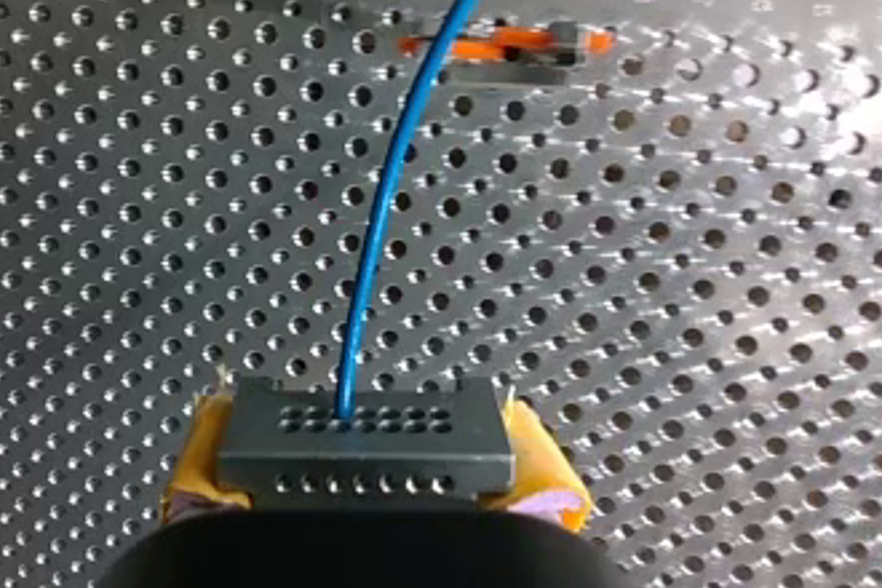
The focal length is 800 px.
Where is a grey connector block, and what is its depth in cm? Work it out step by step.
Location: (418, 455)
Endpoints: (225, 442), (509, 442)
Apparent size = 509 - 225 = 284 px
Actual size ~ 4.0 cm
Depth = focal length * actual size / apparent size = 800 * 4.0 / 284 = 11.3 cm
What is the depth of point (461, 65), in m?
0.31
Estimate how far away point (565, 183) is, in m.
0.31
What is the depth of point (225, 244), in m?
0.35
